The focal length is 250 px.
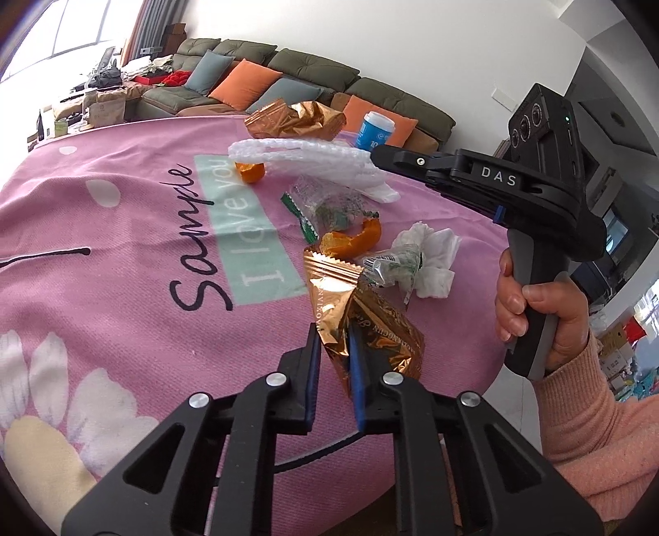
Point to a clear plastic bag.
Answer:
(330, 204)

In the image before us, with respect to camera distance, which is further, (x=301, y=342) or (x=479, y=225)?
(x=479, y=225)

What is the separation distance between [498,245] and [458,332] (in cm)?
30.3

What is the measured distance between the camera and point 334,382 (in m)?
0.123

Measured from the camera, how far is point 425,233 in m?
0.228

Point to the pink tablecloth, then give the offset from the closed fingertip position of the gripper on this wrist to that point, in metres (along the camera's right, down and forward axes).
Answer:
(123,256), offset (-0.131, -0.039, -0.014)

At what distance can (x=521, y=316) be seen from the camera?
13.2cm

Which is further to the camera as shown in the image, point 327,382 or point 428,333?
point 428,333

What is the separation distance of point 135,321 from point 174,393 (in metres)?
0.044

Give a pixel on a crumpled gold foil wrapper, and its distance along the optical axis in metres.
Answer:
(363, 318), 0.121 metres

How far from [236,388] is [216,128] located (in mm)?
318

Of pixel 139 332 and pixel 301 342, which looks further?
pixel 301 342

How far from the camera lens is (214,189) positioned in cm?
19.5

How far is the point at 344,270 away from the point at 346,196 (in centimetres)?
12.4

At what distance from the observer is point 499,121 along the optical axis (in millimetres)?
1178

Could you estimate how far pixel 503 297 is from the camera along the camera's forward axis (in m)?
0.142

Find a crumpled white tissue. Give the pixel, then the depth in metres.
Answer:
(433,264), 0.218 metres

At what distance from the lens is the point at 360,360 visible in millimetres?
88

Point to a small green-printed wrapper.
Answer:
(391, 264)

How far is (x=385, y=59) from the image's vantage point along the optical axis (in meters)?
1.239

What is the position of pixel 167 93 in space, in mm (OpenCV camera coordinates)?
(-1215, -1236, 1210)

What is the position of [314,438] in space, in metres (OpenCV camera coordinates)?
(-0.010, 0.082, 0.098)
